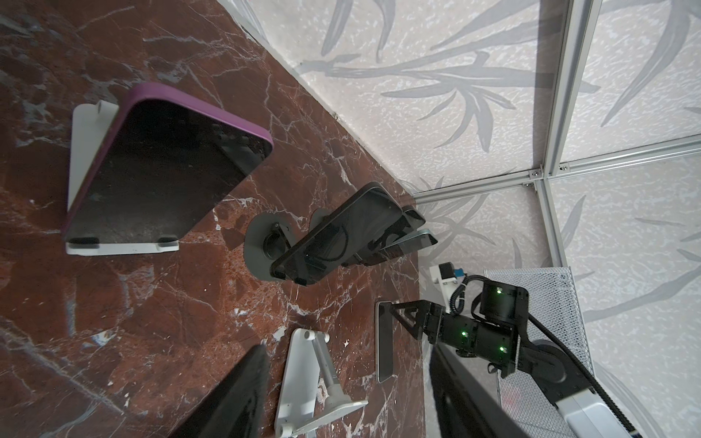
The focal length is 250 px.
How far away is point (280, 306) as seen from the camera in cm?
32.7

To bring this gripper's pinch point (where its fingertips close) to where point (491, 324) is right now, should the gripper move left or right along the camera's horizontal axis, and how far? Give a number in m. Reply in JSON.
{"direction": "right", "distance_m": 0.244}

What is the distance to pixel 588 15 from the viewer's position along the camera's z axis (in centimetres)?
31.0

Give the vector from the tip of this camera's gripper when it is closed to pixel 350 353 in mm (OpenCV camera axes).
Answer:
(3, 175, 345)

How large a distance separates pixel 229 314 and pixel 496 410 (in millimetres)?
270

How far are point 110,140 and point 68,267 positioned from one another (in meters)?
0.13

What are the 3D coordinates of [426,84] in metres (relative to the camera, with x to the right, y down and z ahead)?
(0.148, -0.238, 0.468)

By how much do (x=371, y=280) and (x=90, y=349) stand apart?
16.93 inches

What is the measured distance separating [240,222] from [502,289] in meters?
0.42

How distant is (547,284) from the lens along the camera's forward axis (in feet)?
1.89

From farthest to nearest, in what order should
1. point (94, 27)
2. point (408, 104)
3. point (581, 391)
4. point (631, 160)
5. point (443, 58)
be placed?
point (631, 160) → point (408, 104) → point (443, 58) → point (581, 391) → point (94, 27)

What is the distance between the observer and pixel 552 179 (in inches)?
27.81

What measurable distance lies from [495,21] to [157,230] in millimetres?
491

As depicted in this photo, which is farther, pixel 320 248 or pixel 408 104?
pixel 408 104

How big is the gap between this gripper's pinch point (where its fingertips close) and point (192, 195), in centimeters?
14.3

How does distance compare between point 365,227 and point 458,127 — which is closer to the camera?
point 365,227

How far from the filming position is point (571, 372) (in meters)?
0.34

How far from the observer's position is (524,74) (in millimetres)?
443

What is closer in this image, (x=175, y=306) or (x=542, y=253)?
(x=175, y=306)

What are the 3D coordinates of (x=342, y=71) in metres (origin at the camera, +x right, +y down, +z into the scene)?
(-0.012, -0.248, 0.445)

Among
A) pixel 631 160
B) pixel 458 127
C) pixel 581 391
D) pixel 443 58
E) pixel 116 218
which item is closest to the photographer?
pixel 116 218

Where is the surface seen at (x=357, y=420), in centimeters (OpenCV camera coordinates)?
(1.4, 33.0, 42.9)

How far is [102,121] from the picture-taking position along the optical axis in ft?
0.63

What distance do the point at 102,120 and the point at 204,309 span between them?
17.4 centimetres

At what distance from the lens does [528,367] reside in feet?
1.19

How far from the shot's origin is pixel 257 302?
29.9cm

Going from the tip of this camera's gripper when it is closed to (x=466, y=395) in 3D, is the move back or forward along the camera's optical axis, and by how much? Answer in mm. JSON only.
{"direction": "back", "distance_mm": 27}
